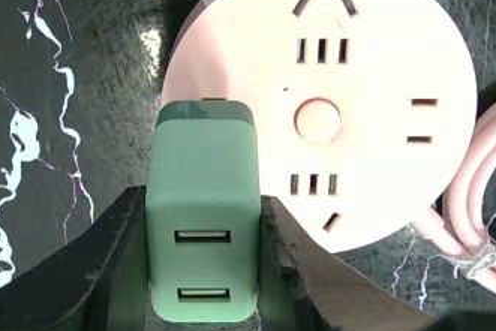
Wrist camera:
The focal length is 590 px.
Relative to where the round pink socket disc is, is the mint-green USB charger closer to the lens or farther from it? closer
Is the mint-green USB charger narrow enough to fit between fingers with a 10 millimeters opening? nope
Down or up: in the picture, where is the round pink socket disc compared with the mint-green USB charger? up
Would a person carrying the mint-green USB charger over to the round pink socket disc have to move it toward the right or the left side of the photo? right
